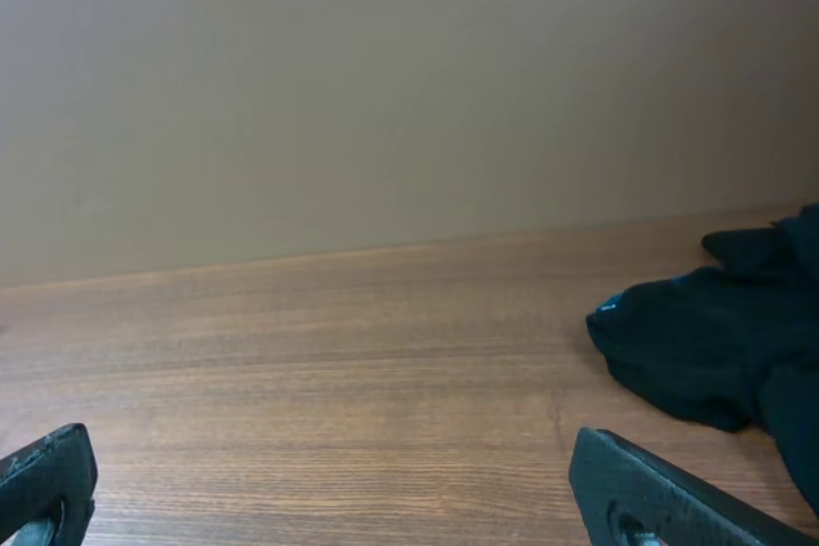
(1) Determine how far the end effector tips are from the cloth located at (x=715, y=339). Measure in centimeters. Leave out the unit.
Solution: 36.9
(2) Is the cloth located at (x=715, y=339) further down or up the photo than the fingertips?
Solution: up
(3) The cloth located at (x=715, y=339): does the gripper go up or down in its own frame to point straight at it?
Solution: down
